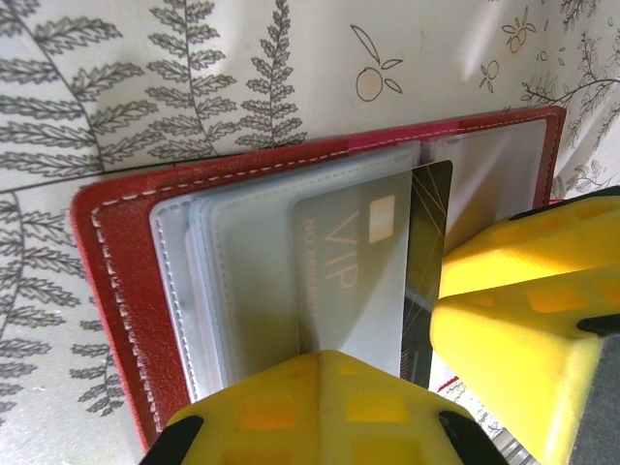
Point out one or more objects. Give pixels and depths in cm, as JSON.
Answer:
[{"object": "card holder", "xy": [116, 291], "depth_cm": 6.9}]

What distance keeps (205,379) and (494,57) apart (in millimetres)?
123

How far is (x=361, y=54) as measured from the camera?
0.288 ft

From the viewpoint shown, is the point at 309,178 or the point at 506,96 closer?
the point at 309,178

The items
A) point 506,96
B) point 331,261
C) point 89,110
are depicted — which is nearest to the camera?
point 89,110

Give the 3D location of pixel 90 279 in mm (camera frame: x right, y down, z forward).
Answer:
(-40, 8, 67)

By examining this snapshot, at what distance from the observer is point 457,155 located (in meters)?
0.114

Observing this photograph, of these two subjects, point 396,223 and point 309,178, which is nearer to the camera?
point 309,178

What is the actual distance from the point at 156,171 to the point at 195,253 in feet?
0.054

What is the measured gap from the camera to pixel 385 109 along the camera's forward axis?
3.82 inches

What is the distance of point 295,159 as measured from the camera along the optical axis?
8.3 centimetres

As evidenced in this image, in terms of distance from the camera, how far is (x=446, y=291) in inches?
4.87

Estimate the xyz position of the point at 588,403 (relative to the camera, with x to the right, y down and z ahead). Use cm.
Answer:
(5.3, 3.3, 7.2)

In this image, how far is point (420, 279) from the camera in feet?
0.375

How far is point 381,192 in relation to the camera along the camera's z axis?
9.3cm

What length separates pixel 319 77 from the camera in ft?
0.273

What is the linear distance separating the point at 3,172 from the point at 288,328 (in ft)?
0.195

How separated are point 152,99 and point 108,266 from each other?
3.1cm
